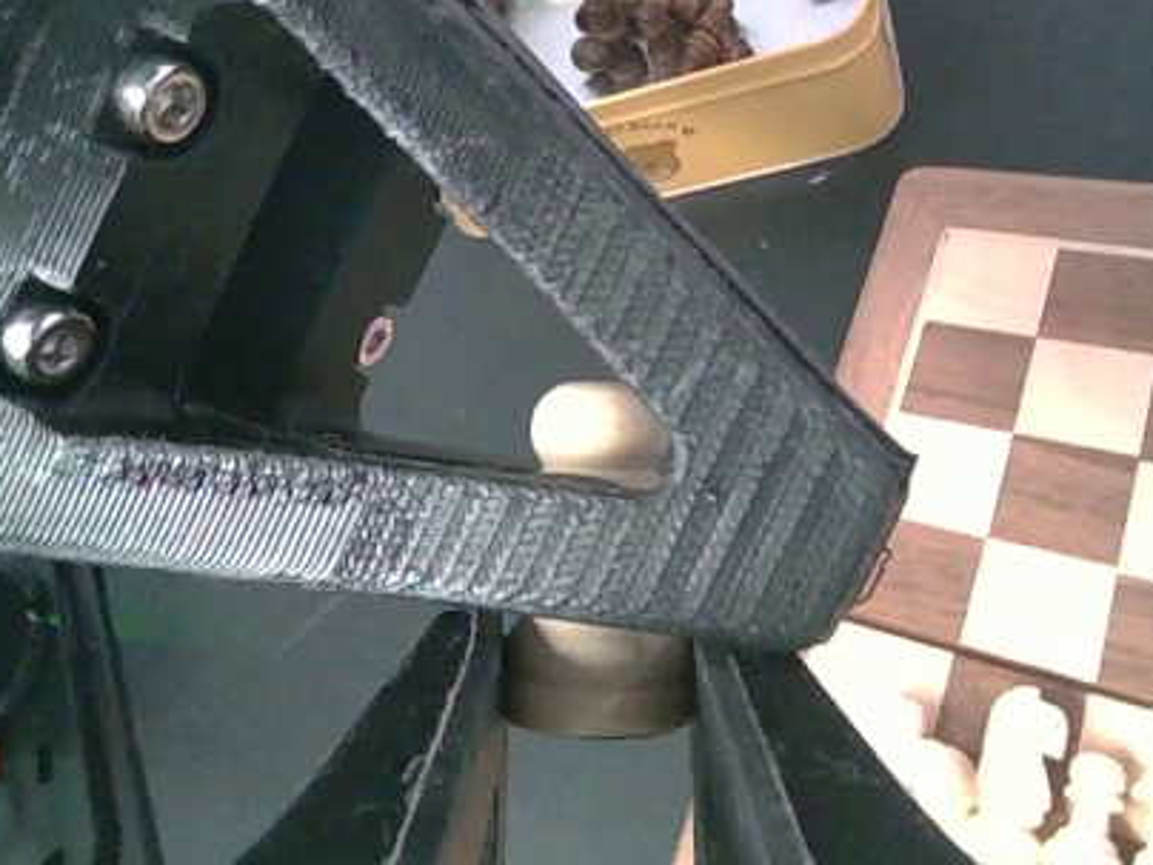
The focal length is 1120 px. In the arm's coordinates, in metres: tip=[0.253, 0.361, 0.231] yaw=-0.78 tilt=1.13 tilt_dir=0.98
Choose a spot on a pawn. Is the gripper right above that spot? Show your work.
Pawn: at (1077, 857)
Going straight down, the gripper lands at: (600, 663)
Error right in the picture ≈ 0.034 m
Error up in the picture ≈ 0.010 m, after correcting for the viewing angle (in raw pixels, the point is below the landing spot)
Picture right, in the arm's axes = (cos(yaw), sin(yaw)) = (cos(-0.78), sin(-0.78)) = (0.711, -0.703)
Picture up, in the arm's axes = (-sin(yaw), cos(yaw)) = (0.703, 0.711)
Move = error right × picture right + error up × picture up = 0.034 × (0.711, -0.703) + 0.010 × (0.703, 0.711) = (0.031, -0.017) m
Target = tip + move = (0.253, 0.361) + (0.031, -0.017) = (0.284, 0.344) m
Distance to move = √(0.031² + (-0.017)²) = 0.035 m
Lined up (within 0.02 m)? 0.035 ≥ 0.02, so no
